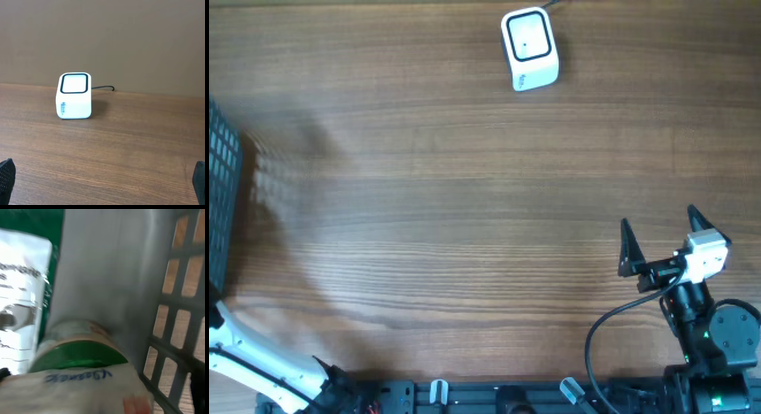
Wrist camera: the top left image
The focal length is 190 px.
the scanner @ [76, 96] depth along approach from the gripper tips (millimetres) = 351
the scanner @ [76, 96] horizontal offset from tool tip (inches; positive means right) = -2.8
